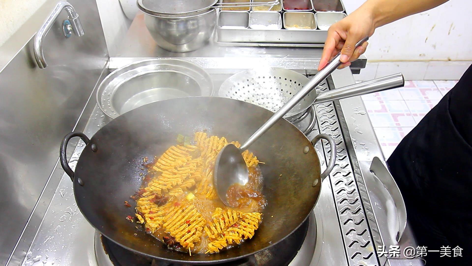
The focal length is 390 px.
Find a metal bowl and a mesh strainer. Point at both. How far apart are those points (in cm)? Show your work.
Metal bowl: at (150, 84), depth ≈ 94.5 cm
Mesh strainer: at (269, 89), depth ≈ 90.5 cm
Gap across the image ≈ 28.6 cm
Depth gap = 94.5 - 90.5 = 4.0 cm
Straight-line distance = √(gap across the image² + depth gap²) = √(28.6² + 4.0²) = 28.9 cm
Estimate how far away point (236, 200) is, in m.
0.69
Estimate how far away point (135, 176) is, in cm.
70.9
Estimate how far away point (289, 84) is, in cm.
89.5
